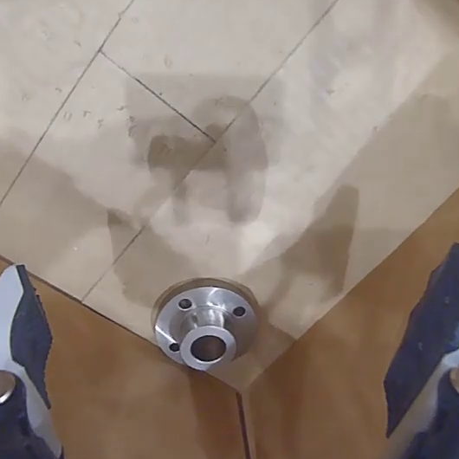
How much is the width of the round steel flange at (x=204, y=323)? ~0.054 m
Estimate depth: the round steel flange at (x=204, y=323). ~0.215 m
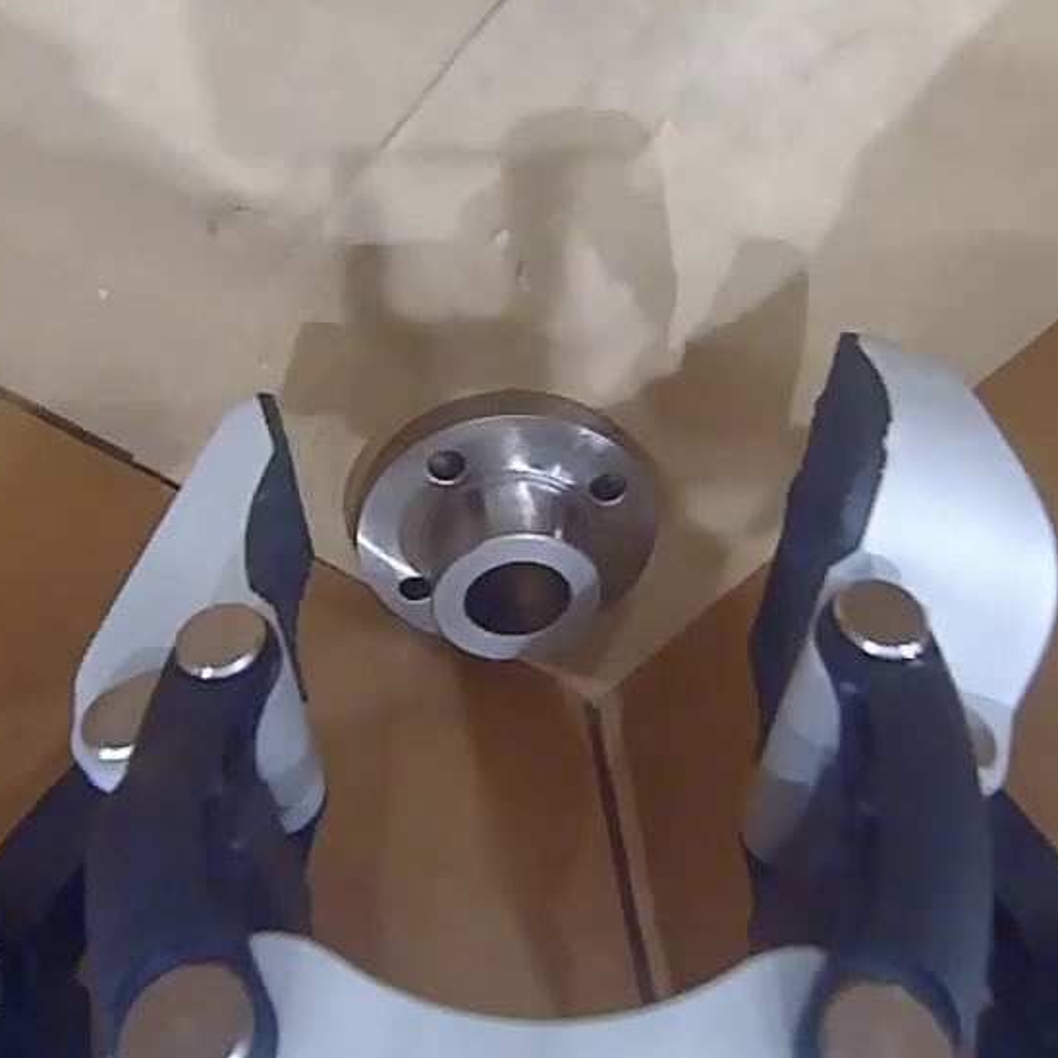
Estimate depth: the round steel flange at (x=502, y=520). ~0.162 m
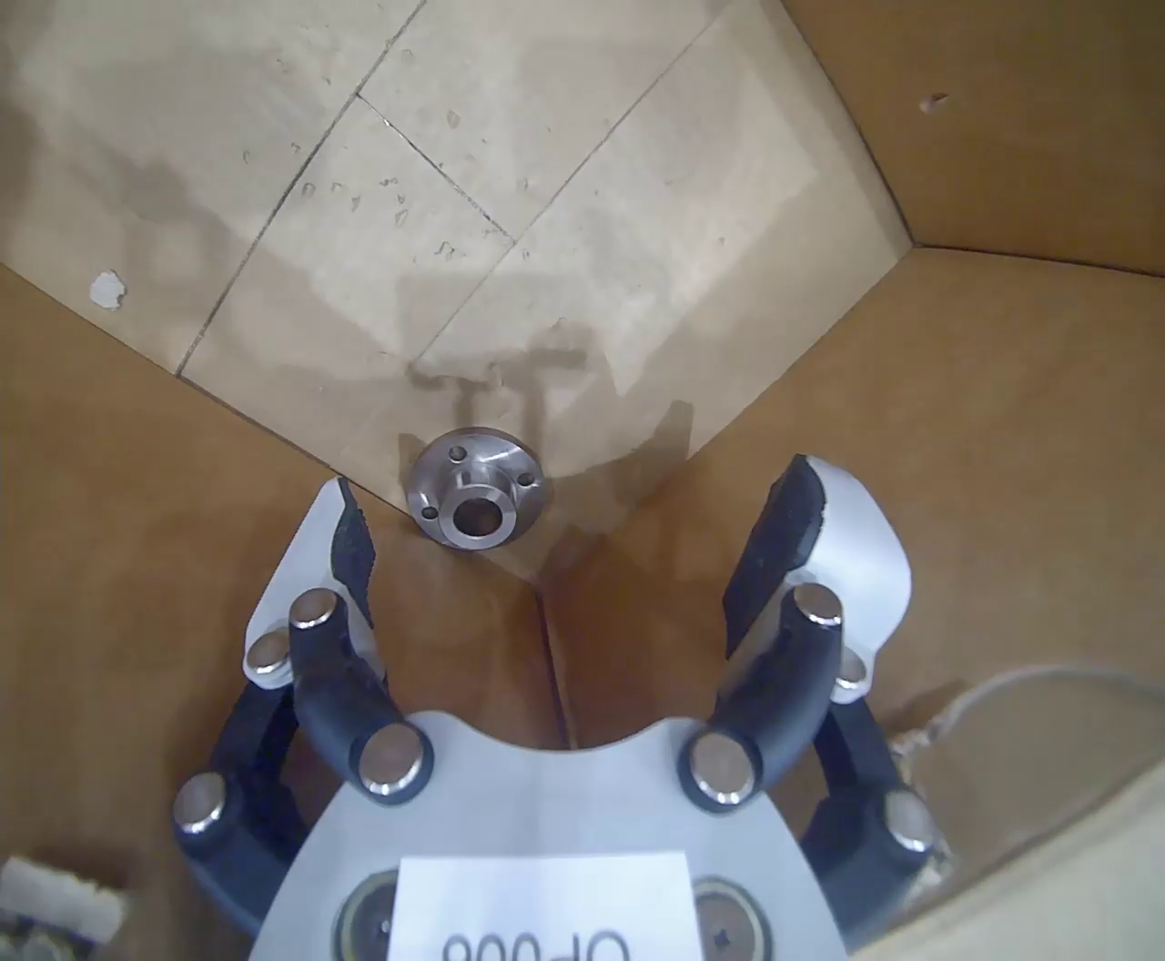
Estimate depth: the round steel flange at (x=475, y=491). ~0.201 m
